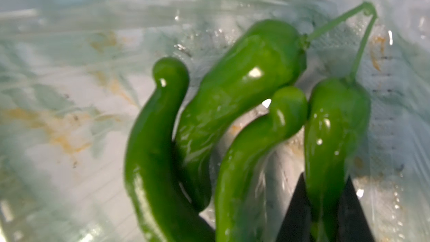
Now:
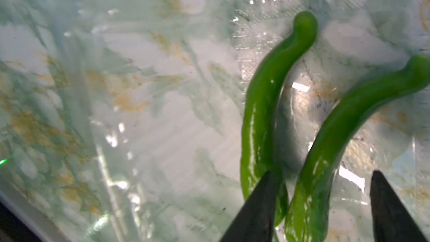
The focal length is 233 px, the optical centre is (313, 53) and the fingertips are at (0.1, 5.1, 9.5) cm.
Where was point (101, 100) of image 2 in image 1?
[38, 140]
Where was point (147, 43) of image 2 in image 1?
[85, 77]
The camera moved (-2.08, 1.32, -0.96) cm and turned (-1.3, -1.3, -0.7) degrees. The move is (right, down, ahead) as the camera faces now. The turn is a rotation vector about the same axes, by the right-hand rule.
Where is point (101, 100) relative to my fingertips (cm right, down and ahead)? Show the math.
Match in image 1: (38, 140)
Lens distortion: small
Corrected for the turn = (38, 140) rotated by (1.3, 1.3, 0.7) degrees = (51, 129)
Parallax in x = 51 - 101 = -50 px
Pixels from centre = 51 - 313 = -262 px
Depth = (focal length * move right - pixels from centre * move ahead) / parallax = (233 * (-2.08) - (-262) * (-0.96)) / (-50) = (-484.64 - 251.52) / (-50) = -736.16 / (-50) = 14.7 cm
Right of the camera ≈ -13.5 cm
Down from the camera ≈ 2.8 cm
Offset = (right, down, depth) - fingertips = (-13.5, 2.8, 14.7) - (0.1, 5.1, 9.5) = (-13.6, -2.3, 5.2) cm
Would the fingertips close on that exact spot? no
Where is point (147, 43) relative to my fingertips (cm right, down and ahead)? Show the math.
Match in image 1: (85, 77)
Lens distortion: small
Corrected for the turn = (85, 77) rotated by (1.3, 1.3, 0.7) degrees = (95, 69)
Parallax in x = 95 - 147 = -52 px
Pixels from centre = 95 - 313 = -218 px
Depth = (focal length * move right - pixels from centre * move ahead) / parallax = (233 * (-2.08) - (-218) * (-0.96)) / (-52) = (-484.64 - 209.28) / (-52) = -693.92 / (-52) = 13.3 cm
Right of the camera = (x - centre x) * depth / focal length = (147 - 313) * 13.3 / 233 = -9.5 cm
Down from the camera = (y - centre y) * depth / focal length = (43 - 53) * 13.3 / 233 = -0.6 cm
Offset = (right, down, depth) - fingertips = (-9.5, -0.6, 13.3) - (0.1, 5.1, 9.5) = (-9.6, -5.7, 3.8) cm
Would the fingertips close on that exact spot? no
